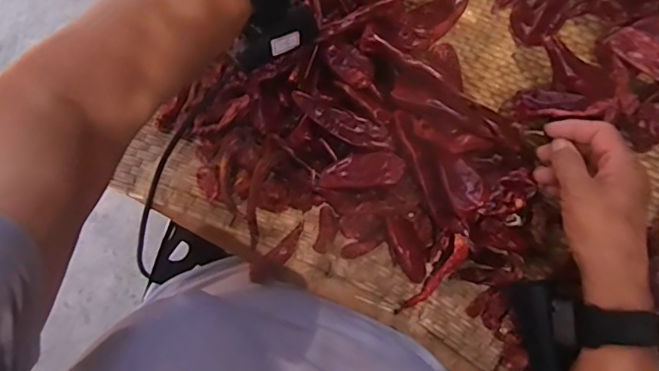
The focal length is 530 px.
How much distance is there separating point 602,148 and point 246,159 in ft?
0.928

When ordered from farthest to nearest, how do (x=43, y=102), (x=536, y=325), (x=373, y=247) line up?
(x=373, y=247) → (x=536, y=325) → (x=43, y=102)

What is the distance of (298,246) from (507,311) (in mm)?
177

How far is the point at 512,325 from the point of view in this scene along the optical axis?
41.9 cm

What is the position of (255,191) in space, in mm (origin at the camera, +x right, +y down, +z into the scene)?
(-61, 5, 437)

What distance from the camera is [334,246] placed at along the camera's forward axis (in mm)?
442

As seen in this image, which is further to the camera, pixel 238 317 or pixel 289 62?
pixel 289 62

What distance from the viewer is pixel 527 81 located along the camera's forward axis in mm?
497

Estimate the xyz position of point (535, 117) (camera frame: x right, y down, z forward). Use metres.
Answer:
(0.176, -0.058, 0.451)

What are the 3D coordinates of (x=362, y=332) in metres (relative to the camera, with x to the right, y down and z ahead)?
(0.022, 0.100, 0.358)

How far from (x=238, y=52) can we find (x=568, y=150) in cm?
27.0

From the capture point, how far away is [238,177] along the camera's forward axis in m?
0.454

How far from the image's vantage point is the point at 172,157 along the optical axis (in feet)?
1.505

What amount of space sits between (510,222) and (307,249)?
177 mm

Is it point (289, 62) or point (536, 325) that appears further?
point (289, 62)

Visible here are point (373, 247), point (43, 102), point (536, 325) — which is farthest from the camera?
point (373, 247)

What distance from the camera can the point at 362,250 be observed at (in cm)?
44.0

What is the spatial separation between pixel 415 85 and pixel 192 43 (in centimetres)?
19.2

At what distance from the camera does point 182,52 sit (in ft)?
1.100

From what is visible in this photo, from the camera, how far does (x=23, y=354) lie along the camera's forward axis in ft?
0.909

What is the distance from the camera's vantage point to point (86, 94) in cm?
30.3

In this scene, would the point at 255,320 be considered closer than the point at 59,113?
No

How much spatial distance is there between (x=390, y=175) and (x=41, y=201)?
25.0cm
